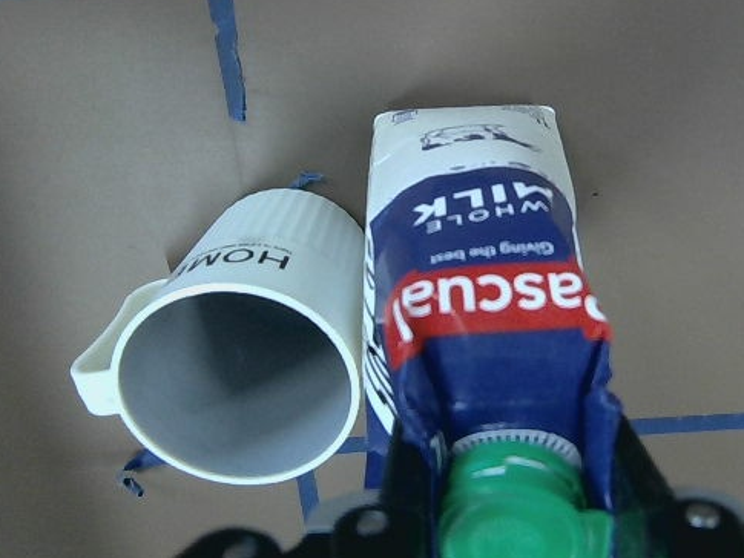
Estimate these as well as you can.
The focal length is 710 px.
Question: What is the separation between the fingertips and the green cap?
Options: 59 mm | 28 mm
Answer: 28 mm

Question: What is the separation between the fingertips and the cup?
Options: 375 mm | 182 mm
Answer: 182 mm

